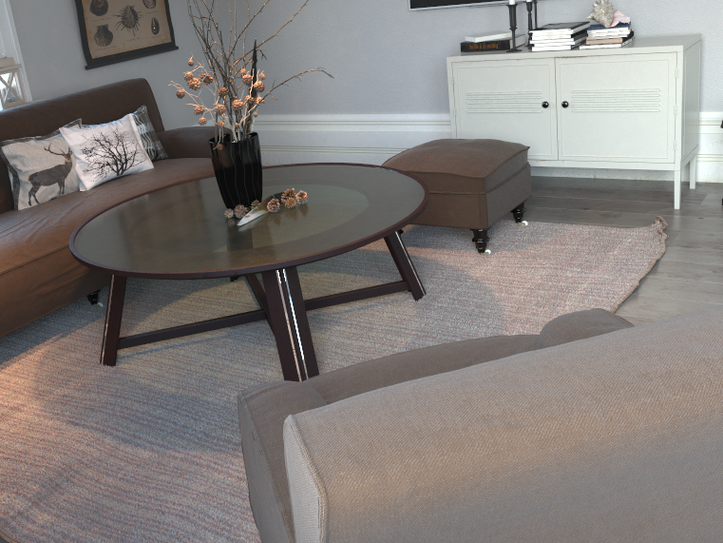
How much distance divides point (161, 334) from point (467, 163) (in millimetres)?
1472

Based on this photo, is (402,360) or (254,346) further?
(254,346)

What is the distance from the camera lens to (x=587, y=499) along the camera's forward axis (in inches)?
41.1

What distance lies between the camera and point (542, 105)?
4.18 meters

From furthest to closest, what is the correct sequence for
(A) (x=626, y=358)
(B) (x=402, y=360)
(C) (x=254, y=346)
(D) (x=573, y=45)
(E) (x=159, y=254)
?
(D) (x=573, y=45) → (C) (x=254, y=346) → (E) (x=159, y=254) → (B) (x=402, y=360) → (A) (x=626, y=358)

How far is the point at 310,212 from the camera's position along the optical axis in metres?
2.93

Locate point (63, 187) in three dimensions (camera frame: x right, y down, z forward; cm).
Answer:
(-138, -39, 381)

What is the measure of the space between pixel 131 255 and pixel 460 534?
6.31 ft

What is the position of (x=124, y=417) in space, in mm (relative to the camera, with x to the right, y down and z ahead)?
(-741, 459, 2610)

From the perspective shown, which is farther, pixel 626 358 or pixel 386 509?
pixel 626 358

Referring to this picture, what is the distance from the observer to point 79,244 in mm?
2860

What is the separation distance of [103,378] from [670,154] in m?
2.72

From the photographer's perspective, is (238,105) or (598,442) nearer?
(598,442)

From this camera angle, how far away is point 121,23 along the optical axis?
5.05 m

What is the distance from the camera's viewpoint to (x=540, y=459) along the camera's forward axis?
3.17 feet

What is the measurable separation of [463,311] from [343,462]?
7.46ft

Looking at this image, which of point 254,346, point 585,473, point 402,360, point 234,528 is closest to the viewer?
point 585,473

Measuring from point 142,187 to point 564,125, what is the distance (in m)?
2.06

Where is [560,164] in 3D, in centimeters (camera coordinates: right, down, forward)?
(99, -54, 426)

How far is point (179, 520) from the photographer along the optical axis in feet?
6.88

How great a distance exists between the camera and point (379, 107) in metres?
5.29

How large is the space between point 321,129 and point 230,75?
2.63 meters

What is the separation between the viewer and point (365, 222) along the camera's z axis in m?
2.75
